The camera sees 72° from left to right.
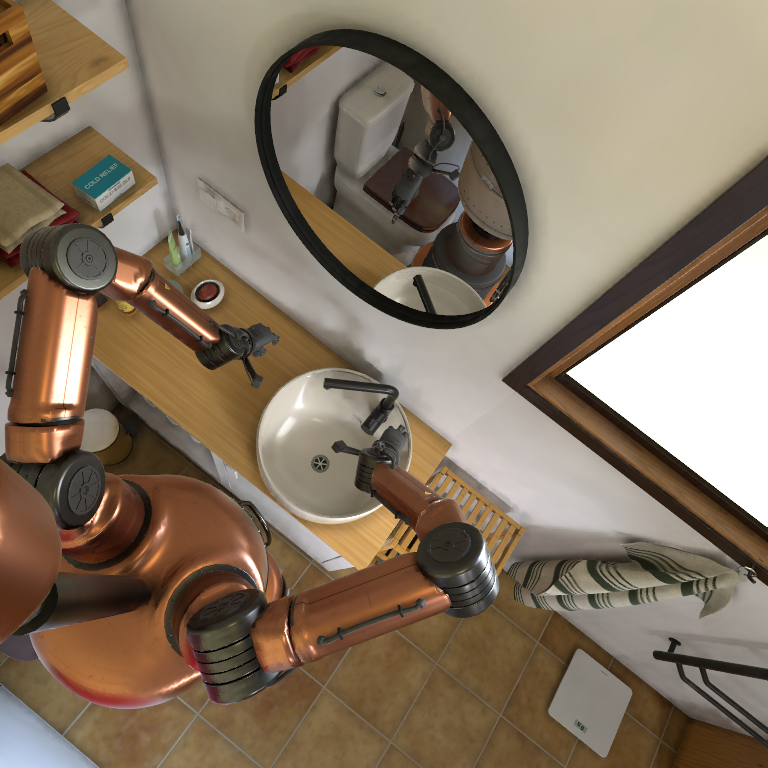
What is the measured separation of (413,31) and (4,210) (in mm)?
820

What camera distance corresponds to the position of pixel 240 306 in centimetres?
171.9

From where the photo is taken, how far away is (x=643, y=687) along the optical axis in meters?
2.33

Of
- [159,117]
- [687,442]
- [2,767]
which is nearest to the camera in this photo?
[687,442]

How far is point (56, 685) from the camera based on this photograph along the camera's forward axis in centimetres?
188.4

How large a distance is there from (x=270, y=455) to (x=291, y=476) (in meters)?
0.09

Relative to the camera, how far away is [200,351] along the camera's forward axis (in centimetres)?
96.0

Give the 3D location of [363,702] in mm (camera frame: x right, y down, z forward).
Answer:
(-80, 1248, 2075)

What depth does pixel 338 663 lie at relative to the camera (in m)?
2.10

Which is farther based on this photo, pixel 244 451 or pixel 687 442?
pixel 244 451

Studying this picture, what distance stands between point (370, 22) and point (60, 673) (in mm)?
1083

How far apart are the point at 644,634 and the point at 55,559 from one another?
212.3 cm

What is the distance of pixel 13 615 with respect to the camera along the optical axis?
0.31 meters

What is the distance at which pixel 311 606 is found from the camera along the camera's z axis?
700 mm

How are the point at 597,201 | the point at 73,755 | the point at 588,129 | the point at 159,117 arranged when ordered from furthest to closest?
the point at 73,755 → the point at 159,117 → the point at 597,201 → the point at 588,129

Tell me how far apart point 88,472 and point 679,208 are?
894 millimetres

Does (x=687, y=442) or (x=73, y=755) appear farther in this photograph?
(x=73, y=755)

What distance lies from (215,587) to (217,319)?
1.06 metres

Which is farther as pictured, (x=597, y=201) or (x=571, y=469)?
(x=571, y=469)

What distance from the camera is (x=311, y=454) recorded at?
62.37 inches

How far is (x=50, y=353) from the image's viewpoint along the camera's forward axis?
0.71 metres

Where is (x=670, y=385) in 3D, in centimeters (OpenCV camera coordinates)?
(55.9, 0.3, 103.4)

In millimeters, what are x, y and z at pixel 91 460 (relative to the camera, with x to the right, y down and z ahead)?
(-419, 110, 760)
